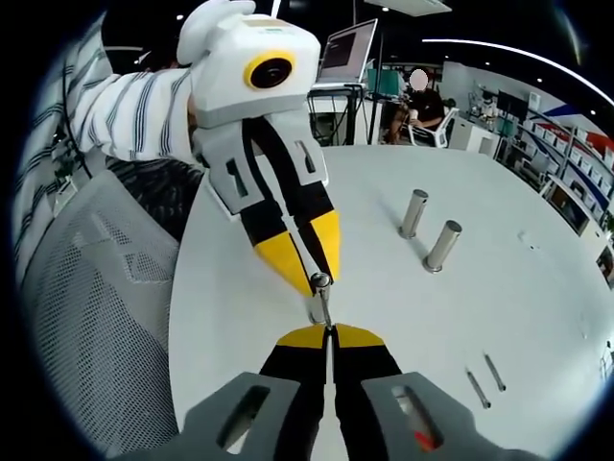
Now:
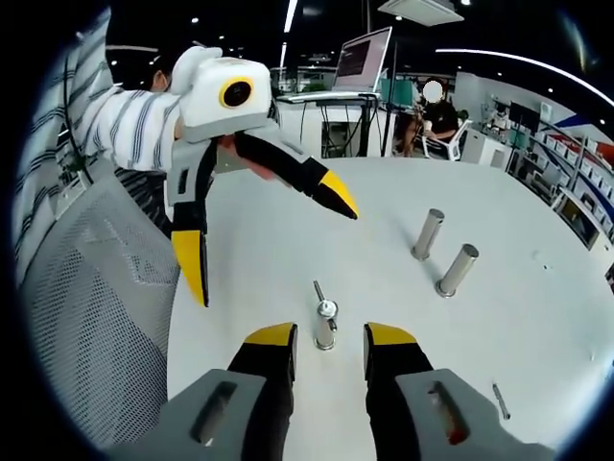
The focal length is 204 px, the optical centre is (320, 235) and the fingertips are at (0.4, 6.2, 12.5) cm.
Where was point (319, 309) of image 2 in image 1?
[312, 282]
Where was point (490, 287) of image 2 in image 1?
[476, 263]
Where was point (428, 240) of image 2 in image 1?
[413, 219]
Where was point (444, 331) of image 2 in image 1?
[432, 304]
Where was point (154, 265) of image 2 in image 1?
[157, 261]
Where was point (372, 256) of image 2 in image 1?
[360, 236]
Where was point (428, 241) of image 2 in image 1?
[413, 220]
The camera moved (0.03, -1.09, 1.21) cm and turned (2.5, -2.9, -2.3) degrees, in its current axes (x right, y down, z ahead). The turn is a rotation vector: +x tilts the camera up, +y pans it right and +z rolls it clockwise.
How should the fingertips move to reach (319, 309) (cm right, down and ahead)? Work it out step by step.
Match in image 1: (312, 282)
Lens distortion: too large to triangulate
Depth ≈ 11.9 cm
Right of the camera ≈ 0.0 cm
Down from the camera ≈ 4.6 cm
From the fingertips = (right, down, depth) − fingertips = (0.0, 4.6, 11.9) − (0.4, 6.2, 12.5) = (-0.4, -1.6, -0.6) cm
Is that point where the fingertips would close? maybe
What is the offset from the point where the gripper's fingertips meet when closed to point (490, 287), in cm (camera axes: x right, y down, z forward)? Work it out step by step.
Match in image 1: (476, 263)
Lens distortion: too large to triangulate
Depth ≈ 18.9 cm
Right of the camera ≈ 22.3 cm
Down from the camera ≈ 6.9 cm
From the fingertips = (right, down, depth) − fingertips = (22.3, 6.9, 18.9) − (0.4, 6.2, 12.5) = (21.9, 0.7, 6.4) cm
Is that point where the fingertips would close? no
